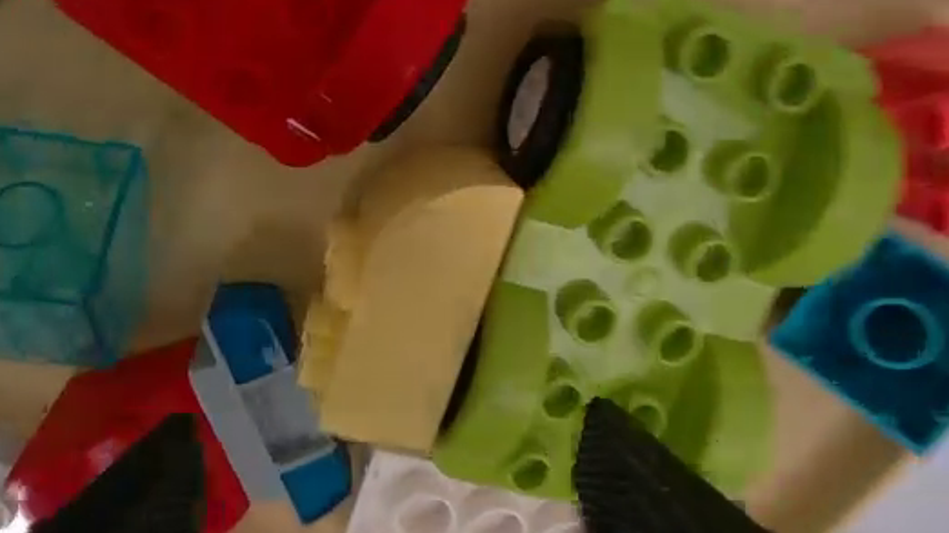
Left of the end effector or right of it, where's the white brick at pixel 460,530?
right
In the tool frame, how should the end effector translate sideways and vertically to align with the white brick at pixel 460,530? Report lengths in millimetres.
right by 15 mm and down by 54 mm
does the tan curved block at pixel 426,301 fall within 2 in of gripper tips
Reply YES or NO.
YES
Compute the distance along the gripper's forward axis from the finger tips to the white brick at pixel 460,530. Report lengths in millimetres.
29 mm
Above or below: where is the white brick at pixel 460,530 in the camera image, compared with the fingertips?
below
